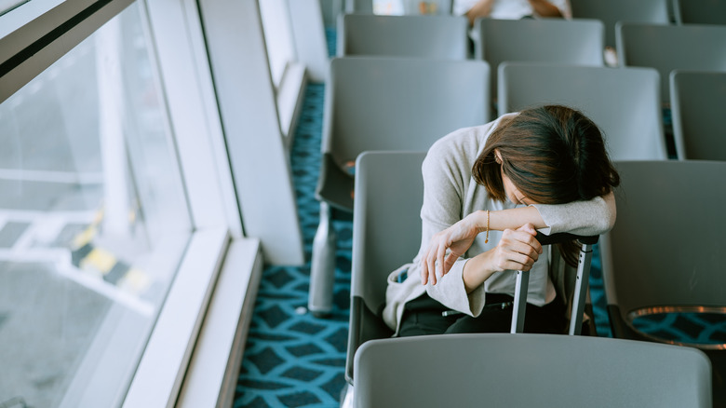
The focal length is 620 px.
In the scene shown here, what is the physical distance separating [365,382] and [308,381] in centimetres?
121

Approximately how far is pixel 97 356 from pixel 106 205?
21.4 inches

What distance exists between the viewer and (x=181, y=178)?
2.52 metres

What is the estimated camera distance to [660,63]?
300 centimetres

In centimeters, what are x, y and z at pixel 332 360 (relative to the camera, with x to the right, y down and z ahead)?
(-11, 56, 223)

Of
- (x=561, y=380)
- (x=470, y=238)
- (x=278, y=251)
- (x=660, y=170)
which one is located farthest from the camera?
(x=278, y=251)

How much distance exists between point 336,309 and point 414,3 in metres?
3.19

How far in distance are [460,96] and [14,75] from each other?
164 centimetres

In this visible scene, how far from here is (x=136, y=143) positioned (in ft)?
7.71

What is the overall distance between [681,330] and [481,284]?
1.46 m

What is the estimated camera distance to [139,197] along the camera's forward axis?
2.35 metres

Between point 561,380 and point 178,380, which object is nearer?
point 561,380

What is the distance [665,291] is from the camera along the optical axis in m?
1.73

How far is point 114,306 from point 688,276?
68.6 inches

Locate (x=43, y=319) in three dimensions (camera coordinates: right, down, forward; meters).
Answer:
(-0.83, 0.30, 1.62)

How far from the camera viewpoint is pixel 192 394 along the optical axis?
1.90 metres

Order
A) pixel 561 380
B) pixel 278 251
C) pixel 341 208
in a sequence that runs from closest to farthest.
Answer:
pixel 561 380 < pixel 341 208 < pixel 278 251

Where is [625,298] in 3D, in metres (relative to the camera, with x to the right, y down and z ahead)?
(0.72, 0.26, 1.71)

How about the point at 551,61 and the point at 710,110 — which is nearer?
the point at 710,110

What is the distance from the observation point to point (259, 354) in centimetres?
227

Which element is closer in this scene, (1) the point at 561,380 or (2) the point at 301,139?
(1) the point at 561,380

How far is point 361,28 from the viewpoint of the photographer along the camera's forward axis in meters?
2.96

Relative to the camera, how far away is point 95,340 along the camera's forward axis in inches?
73.4
